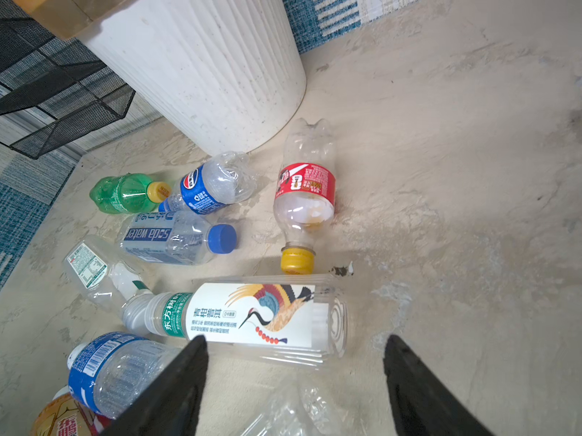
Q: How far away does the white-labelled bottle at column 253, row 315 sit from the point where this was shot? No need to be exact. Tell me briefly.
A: It's 0.18 m away.
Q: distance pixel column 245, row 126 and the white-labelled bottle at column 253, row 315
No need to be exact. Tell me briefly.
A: Looks like 0.25 m.
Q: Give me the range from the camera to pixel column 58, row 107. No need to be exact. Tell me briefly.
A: It's roughly 0.62 m from the lens.
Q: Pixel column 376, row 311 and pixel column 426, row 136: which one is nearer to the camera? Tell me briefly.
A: Pixel column 376, row 311 is the nearer one.
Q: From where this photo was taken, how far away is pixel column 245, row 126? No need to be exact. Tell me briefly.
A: Estimated at 0.34 m.
